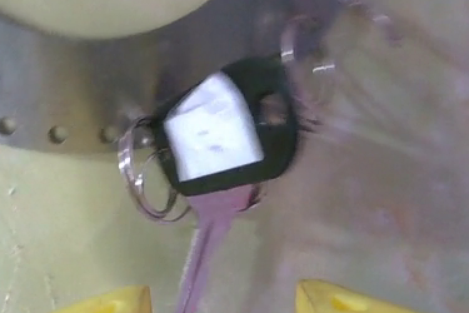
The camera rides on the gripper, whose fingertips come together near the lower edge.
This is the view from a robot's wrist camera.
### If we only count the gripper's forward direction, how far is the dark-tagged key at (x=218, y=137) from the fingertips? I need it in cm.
About 2.0 cm, forward only.

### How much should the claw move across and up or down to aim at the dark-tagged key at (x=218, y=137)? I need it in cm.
Move 0.1 cm to the left and 2.6 cm up to align with the dark-tagged key at (x=218, y=137).

